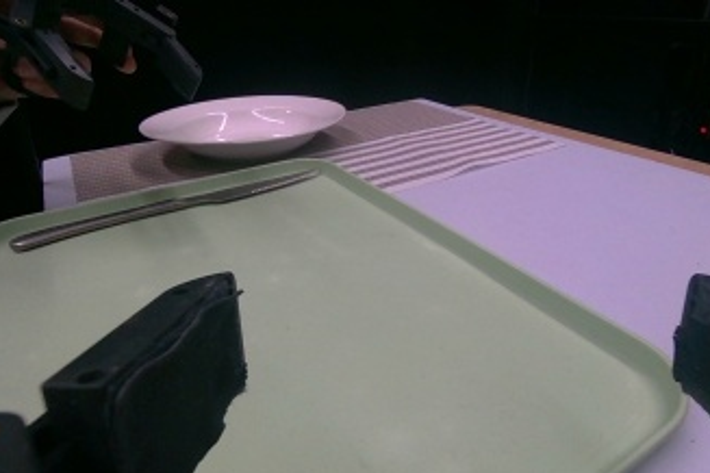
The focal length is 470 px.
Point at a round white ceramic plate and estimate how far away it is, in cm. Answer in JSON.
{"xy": [239, 122], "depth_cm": 57.7}
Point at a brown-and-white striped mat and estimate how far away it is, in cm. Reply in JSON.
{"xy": [446, 142], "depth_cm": 54.0}
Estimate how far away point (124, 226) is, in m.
0.35
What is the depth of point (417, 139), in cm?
54.7
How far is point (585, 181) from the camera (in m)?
0.42
